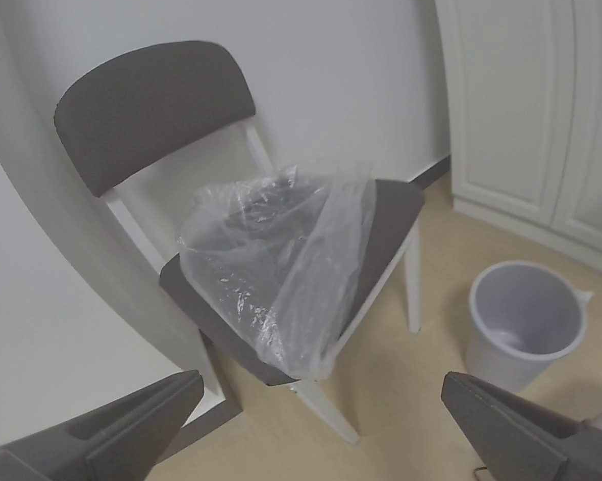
| the spot at column 238, row 438 distance from lens (centimeters) | 57.4 |
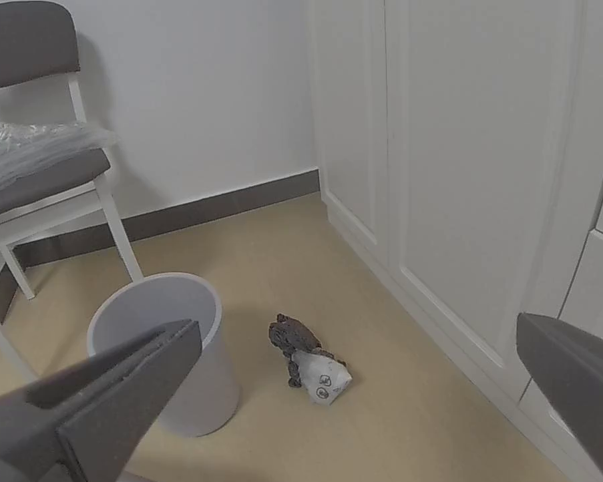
| the spot at column 263, row 208 distance from lens (centimeters) | 129.5 |
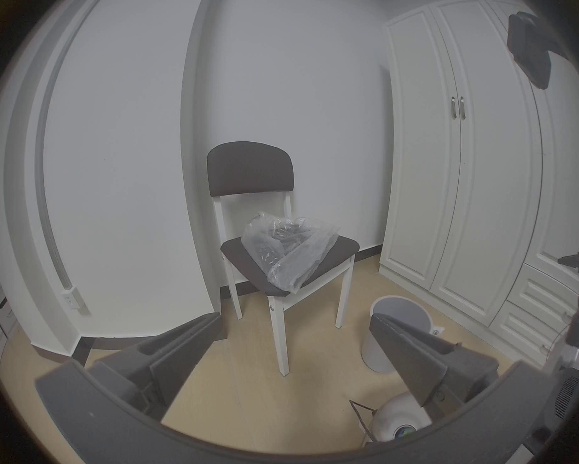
| the spot at column 232, row 367 distance from lens (centimeters) | 50.7 |
